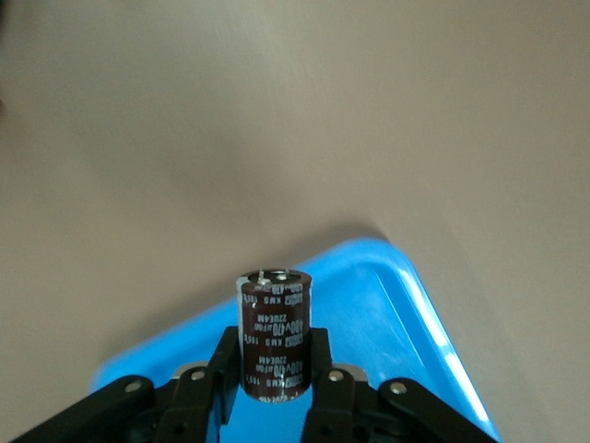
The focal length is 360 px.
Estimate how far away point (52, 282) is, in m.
0.29
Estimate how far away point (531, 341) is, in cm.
27.2
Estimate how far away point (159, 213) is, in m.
0.28
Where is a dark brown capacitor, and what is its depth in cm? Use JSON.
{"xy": [274, 323], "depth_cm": 13.3}
